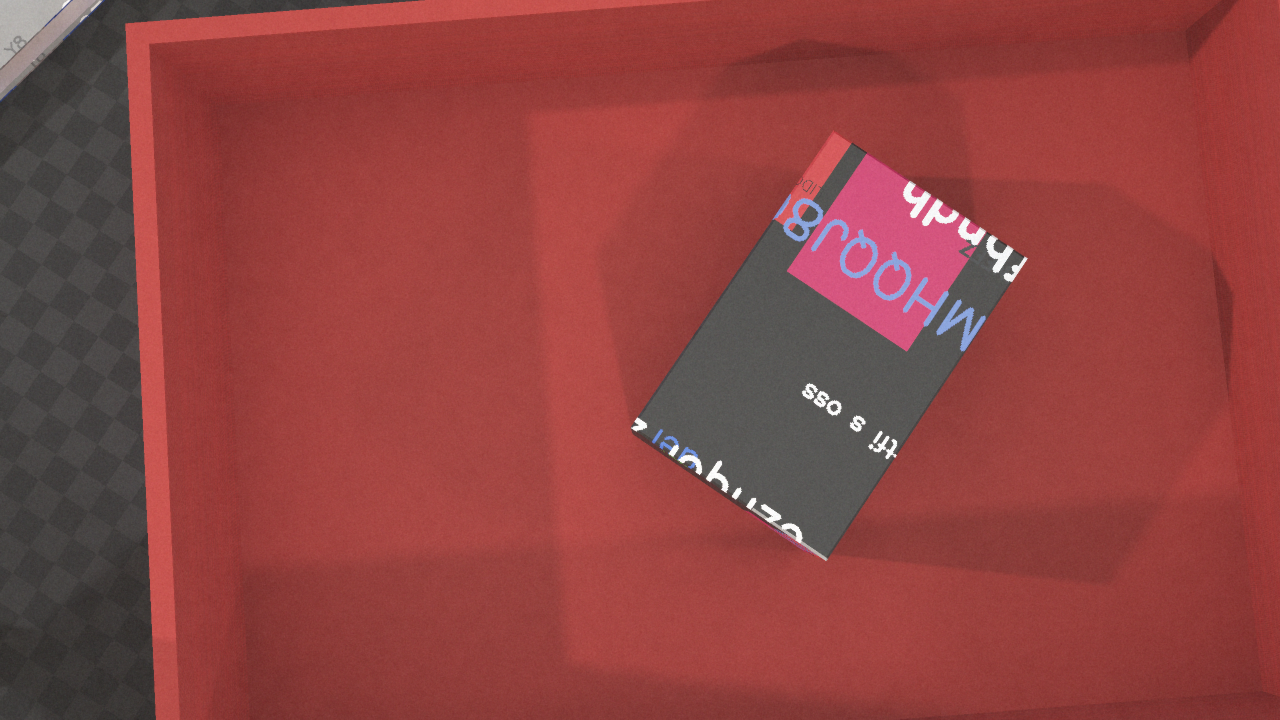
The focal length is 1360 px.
(1) Which lies at a shorter distance from the camera: the point at (543, 179) or the box near (828, 346)?
[a] the point at (543, 179)
[b] the box near (828, 346)
Solution: [b]
(2) Which lies at a shorter distance from the camera: the point at (912, 263) or the point at (836, 93)?
[a] the point at (912, 263)
[b] the point at (836, 93)
Solution: [a]
(3) Estimate how far the point at (1004, 345) lies from the box near (828, 346) in the physical scene.
[a] 199 mm
[b] 138 mm
[c] 96 mm
Solution: [c]
(4) Find the depth of the point at (530, 86).
[a] 511 mm
[b] 249 mm
Solution: [a]
